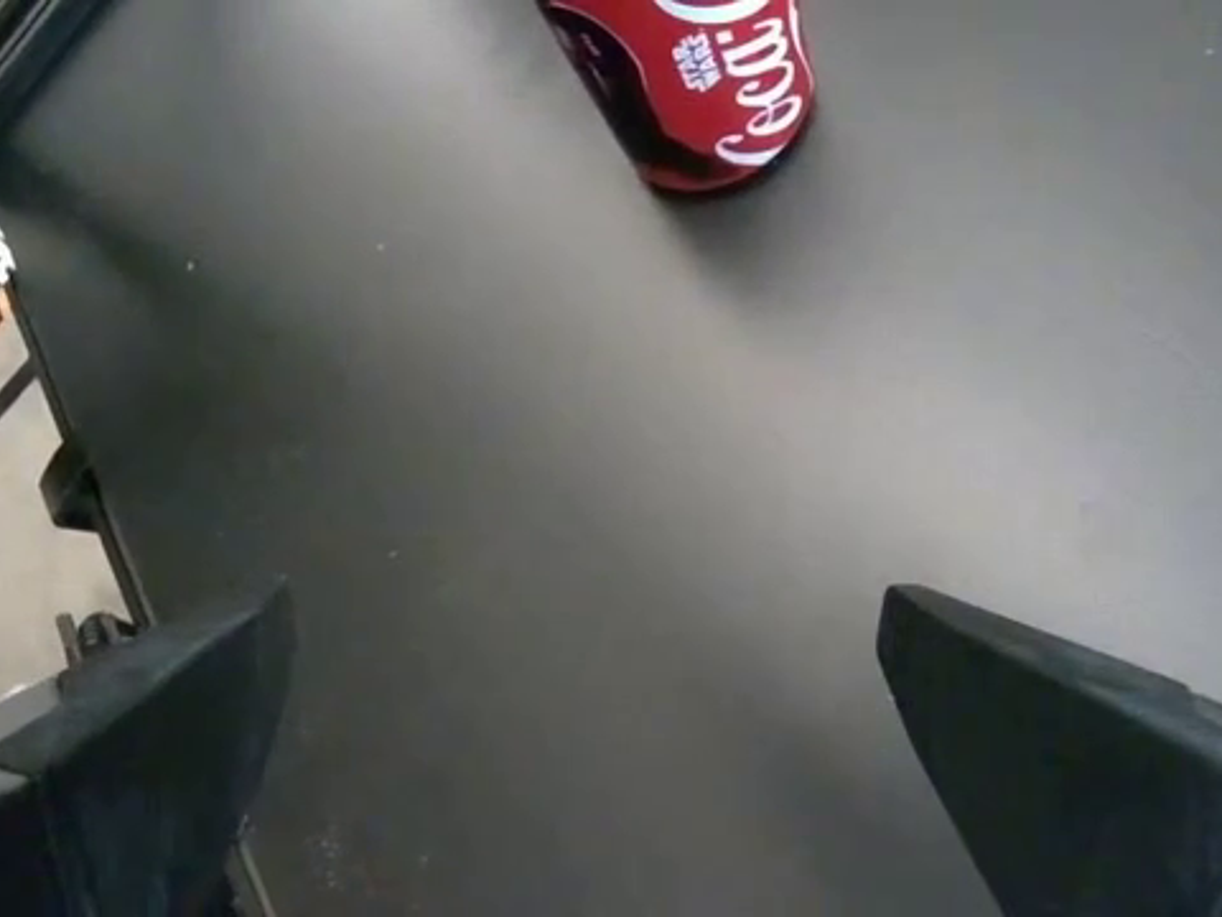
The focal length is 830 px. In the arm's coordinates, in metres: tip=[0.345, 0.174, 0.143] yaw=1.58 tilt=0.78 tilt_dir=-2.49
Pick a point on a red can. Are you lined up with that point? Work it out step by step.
Red can: pixel (693, 64)
Going straight down, the gripper lands at: (814, 639)
Error right in the picture ≈ -0.009 m
Error up in the picture ≈ 0.151 m
Picture right, in the arm's axes = (cos(yaw), sin(yaw)) = (cos(1.58), sin(1.58)) = (-0.009, 1.000)
Picture up, in the arm's axes = (-sin(yaw), cos(yaw)) = (-1.000, -0.009)
Move = error right × picture right + error up × picture up = -0.009 × (-0.009, 1.000) + 0.151 × (-1.000, -0.009) = (-0.151, -0.010) m
Goal = tip + move = (0.345, 0.174) + (-0.151, -0.010) = (0.194, 0.164) m
Distance to move = √((-0.151)² + (-0.010)²) = 0.151 m
Lined up (within 0.02 m)? 0.151 ≥ 0.02, so no
